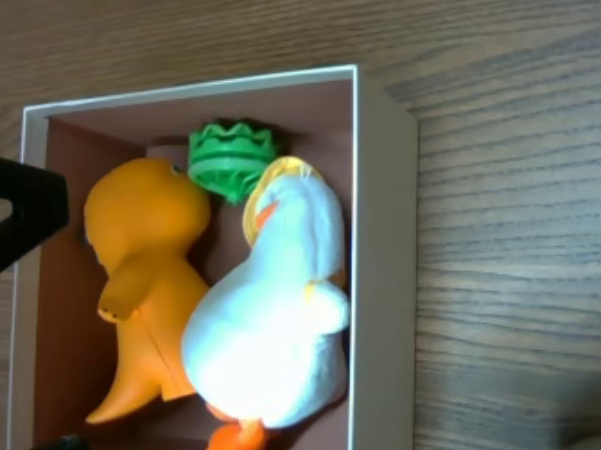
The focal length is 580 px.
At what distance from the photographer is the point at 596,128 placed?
0.28 meters

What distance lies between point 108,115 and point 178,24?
4.40 inches

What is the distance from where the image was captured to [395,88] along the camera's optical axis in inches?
12.89

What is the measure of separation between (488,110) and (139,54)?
0.803ft

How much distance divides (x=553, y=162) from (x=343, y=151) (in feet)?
0.38

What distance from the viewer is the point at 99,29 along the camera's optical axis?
17.21 inches

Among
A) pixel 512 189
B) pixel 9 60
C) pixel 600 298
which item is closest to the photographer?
pixel 600 298

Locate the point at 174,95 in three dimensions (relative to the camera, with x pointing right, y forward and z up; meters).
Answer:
(-0.058, 0.287, 0.061)

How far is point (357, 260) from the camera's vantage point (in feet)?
0.77

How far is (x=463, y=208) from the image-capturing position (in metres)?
0.30

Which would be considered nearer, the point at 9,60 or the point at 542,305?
the point at 542,305

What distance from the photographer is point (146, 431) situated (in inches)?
14.94

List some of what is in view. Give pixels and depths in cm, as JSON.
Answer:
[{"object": "box wall", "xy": [386, 294], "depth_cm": 26.5}]

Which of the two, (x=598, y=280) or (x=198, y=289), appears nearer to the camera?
(x=598, y=280)

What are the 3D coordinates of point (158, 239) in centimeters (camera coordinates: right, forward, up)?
(-7.6, 32.7, -0.8)

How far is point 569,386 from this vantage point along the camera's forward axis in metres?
0.27

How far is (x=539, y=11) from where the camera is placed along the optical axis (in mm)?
294

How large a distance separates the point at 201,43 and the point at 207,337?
208 mm
